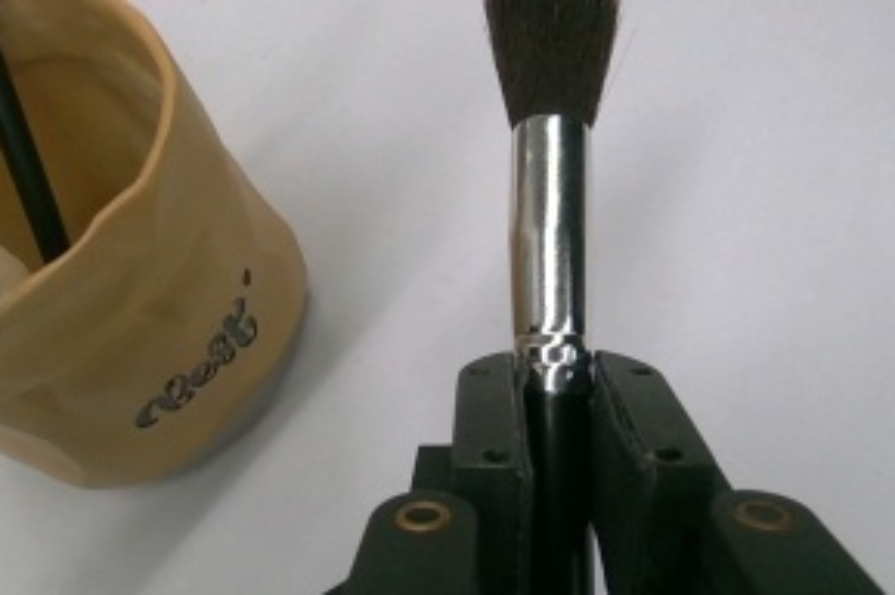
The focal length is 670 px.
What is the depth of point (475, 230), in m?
0.19
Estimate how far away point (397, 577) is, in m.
0.06
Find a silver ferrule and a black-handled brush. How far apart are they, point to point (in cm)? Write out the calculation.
Silver ferrule: at (546, 221), depth ~ 9.0 cm
Black-handled brush: at (552, 35), depth ~ 9.3 cm
Gap across the image ~ 2.6 cm
Depth gap = 9.3 - 9.0 = 0.3 cm
Distance = sqrt(gap across the image**2 + depth gap**2) = sqrt(2.6**2 + 0.3**2) = 2.6 cm
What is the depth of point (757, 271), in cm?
18.0
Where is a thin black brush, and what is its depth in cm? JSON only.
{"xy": [35, 187], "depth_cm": 13.0}
